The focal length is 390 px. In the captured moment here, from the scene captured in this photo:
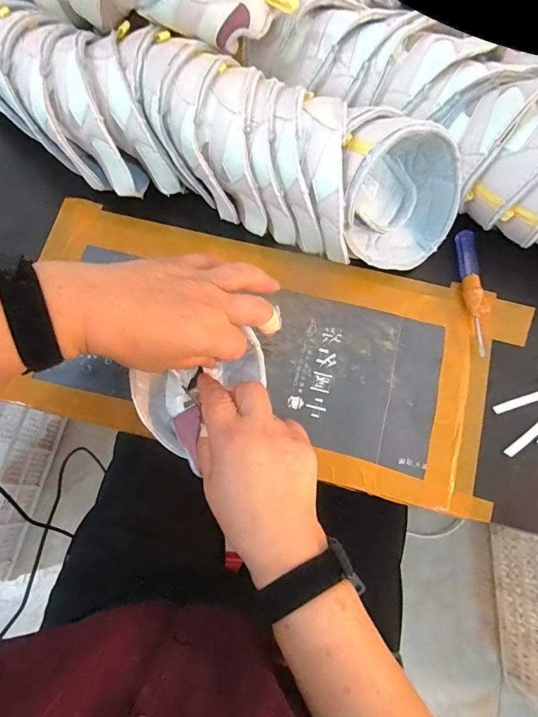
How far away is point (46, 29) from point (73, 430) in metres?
0.932

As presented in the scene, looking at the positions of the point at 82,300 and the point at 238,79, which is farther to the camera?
the point at 238,79

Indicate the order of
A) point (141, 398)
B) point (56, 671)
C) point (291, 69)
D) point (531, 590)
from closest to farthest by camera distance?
point (56, 671), point (141, 398), point (291, 69), point (531, 590)

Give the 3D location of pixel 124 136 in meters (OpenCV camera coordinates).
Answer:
(-0.126, -0.190, 0.346)

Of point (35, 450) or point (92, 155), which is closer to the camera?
point (92, 155)

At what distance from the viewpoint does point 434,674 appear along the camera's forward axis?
883 mm

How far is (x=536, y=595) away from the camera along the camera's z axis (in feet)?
2.951

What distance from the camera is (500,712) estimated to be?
2.834ft

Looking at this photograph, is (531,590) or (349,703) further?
(531,590)

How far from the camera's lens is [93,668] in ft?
0.649

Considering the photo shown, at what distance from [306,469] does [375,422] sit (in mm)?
87

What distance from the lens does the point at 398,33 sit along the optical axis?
1.102 feet

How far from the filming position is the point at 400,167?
1.212 feet

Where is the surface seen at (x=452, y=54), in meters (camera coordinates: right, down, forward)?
(0.141, -0.234, 0.332)

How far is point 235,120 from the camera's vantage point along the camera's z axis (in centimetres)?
31.0

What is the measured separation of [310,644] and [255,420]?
0.144 meters

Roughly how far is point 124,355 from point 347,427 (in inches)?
7.60

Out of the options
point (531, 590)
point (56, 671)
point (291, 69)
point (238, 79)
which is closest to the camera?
point (56, 671)

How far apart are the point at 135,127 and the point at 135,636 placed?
0.391m

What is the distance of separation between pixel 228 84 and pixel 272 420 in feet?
0.863

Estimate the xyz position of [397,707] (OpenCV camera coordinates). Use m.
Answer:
(0.074, 0.202, 0.211)

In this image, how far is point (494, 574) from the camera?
0.972 meters

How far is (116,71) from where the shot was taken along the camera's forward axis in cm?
32.8
